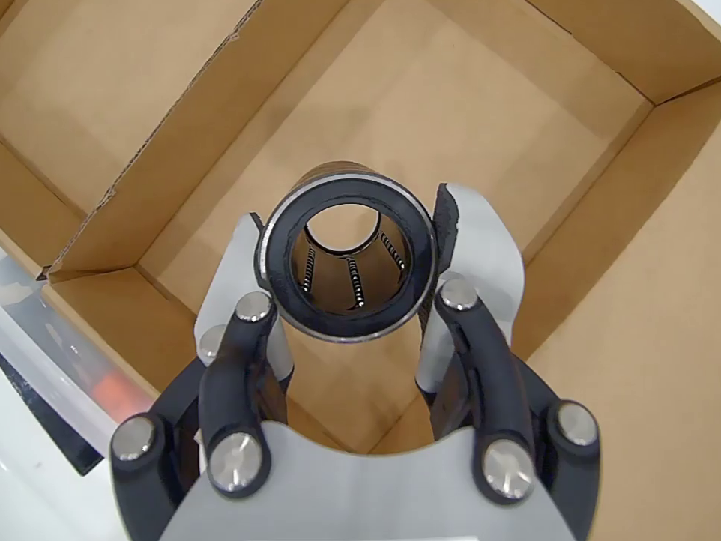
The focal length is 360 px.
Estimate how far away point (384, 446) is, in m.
0.22
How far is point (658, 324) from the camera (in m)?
0.17
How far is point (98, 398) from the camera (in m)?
0.17
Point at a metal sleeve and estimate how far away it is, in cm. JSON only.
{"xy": [348, 285], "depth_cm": 12.1}
